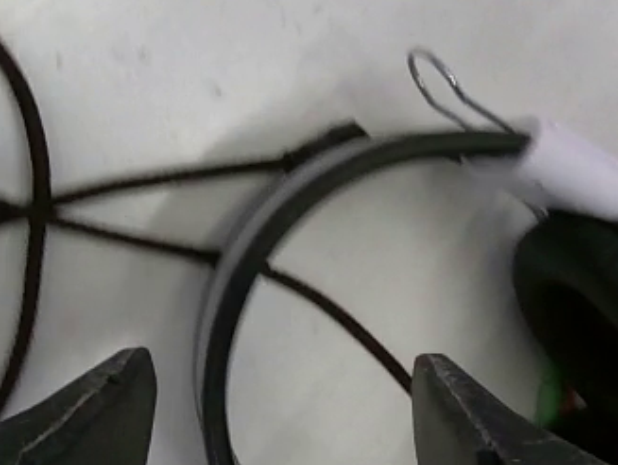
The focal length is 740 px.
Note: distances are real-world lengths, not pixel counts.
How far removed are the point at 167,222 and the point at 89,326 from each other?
35 millimetres

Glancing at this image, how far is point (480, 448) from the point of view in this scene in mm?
90

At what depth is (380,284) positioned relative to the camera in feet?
0.788

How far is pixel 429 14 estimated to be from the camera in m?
0.237

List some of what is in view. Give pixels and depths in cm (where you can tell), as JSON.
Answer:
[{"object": "headband", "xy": [216, 392], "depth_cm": 19.0}, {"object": "cord", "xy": [38, 157]}]

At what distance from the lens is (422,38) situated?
236mm

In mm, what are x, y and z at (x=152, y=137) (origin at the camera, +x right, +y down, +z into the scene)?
(-42, -25, 201)

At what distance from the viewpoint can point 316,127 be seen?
8.80 inches

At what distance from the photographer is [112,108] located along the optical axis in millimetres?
196

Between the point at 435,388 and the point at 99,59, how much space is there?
0.126m

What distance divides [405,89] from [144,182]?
3.46 inches

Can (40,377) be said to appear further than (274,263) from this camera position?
No

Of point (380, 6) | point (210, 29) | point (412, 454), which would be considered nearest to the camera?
point (210, 29)

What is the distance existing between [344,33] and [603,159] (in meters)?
0.082

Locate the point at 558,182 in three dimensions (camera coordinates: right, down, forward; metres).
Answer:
(0.066, -0.013, 0.198)

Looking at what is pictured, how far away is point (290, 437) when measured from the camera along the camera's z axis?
0.232 metres

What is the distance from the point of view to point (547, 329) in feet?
0.801

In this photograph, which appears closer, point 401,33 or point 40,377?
point 40,377
